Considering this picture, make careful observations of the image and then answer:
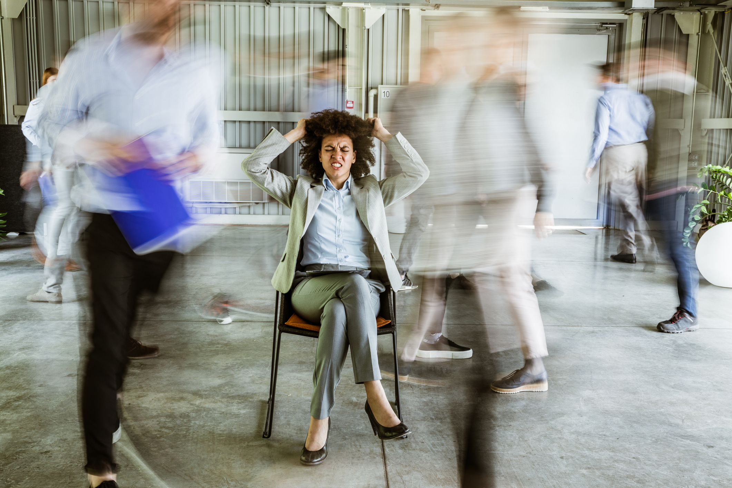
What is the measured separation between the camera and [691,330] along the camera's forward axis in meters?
3.24

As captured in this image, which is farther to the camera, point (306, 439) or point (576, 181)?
point (306, 439)

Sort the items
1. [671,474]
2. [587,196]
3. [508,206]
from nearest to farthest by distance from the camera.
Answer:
1. [508,206]
2. [587,196]
3. [671,474]

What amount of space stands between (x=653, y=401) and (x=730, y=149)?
19.0ft

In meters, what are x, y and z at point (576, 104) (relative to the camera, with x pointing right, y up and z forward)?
(0.25, 0.17, 0.66)

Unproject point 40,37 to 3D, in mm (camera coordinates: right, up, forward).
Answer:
(-4320, 2734, 7430)

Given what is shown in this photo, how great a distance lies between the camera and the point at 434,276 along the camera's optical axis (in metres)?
0.78

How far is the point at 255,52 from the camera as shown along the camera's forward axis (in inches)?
44.3

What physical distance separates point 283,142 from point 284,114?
123 cm

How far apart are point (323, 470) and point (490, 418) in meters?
1.20

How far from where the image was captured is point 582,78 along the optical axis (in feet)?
2.22

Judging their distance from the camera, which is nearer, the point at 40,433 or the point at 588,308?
the point at 40,433

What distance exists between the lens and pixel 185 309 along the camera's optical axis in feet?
11.8

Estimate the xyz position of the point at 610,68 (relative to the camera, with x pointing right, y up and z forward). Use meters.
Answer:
(0.37, 0.27, 0.85)

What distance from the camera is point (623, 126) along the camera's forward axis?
1208 millimetres

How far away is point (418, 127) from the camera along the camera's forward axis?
23.5 inches

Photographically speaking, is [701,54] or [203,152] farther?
[203,152]

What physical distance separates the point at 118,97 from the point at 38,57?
25.3 ft

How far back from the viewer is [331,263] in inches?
78.3

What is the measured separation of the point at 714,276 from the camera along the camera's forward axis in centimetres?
431

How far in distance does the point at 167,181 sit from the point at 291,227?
846 mm

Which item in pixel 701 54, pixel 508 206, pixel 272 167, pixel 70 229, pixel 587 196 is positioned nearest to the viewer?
pixel 508 206

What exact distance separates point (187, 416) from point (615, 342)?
7.33ft
